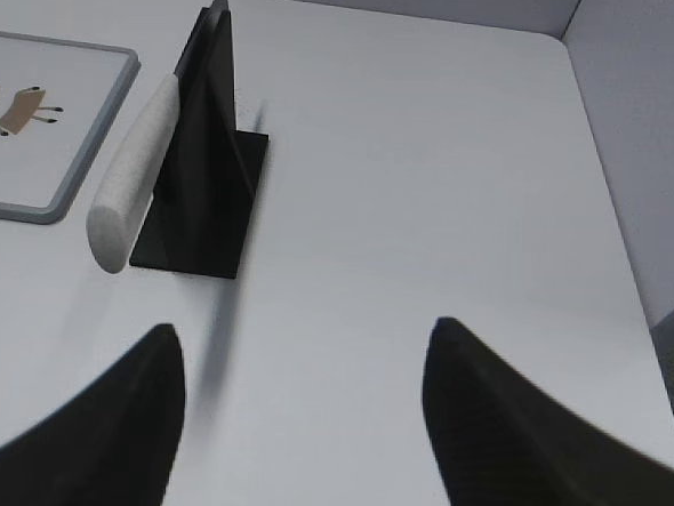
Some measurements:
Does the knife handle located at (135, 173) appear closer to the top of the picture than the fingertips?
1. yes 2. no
1.
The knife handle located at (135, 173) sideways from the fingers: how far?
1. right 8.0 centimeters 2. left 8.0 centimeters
2.
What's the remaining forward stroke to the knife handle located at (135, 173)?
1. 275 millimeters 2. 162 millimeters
2.
